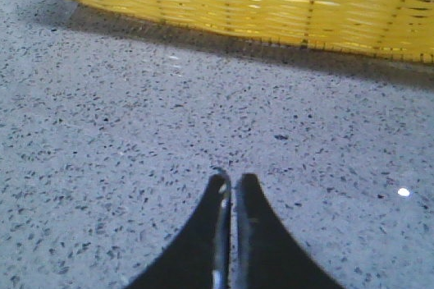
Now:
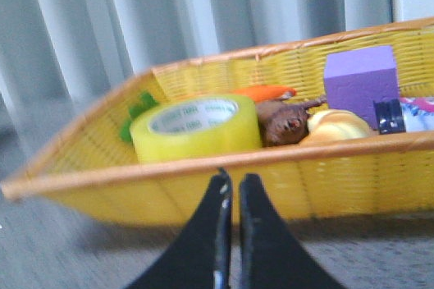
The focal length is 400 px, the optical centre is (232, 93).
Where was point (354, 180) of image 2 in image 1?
[370, 7]
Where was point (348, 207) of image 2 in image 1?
[346, 40]
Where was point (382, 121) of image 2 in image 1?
out of view
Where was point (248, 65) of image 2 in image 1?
out of view
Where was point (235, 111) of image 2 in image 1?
out of view
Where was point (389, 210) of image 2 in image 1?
[387, 54]
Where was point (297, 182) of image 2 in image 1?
out of view
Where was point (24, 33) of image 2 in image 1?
out of view
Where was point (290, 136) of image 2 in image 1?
out of view
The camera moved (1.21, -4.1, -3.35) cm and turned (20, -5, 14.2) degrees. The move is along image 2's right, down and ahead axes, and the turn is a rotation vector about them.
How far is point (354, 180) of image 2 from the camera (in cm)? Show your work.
Match in image 1: (370, 7)
Lens distortion: small
With the camera's turn undone = (370, 7) rotated by (-20, 5, -14.2) degrees = (397, 111)
Shift in y = 111 - 180 = -69 px
Pixels from centre = 111 - 93 = 18 px
Depth = (focal length * move down - pixels from centre * move ahead) / shift = (400 * (-4.1) - 18 * (-3.35)) / (-69) = (-1640 - (-60.3)) / (-69) = -1579.7 / (-69) = 22.9 cm
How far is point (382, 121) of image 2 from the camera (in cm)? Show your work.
Match in image 1: out of view, so can't triangulate
Depth by eye ~ 29.3 cm
